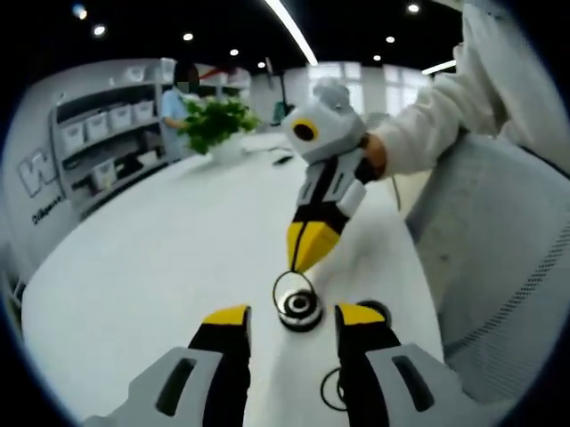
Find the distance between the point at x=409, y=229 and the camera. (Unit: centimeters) 29.1 cm
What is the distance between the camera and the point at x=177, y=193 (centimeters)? 53.6 cm
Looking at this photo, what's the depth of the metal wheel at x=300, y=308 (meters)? 0.160 m
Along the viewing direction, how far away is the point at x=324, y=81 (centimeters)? 15.4 cm
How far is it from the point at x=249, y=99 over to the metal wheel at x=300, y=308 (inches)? 203.1 in
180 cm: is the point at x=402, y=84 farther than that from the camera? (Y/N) Y
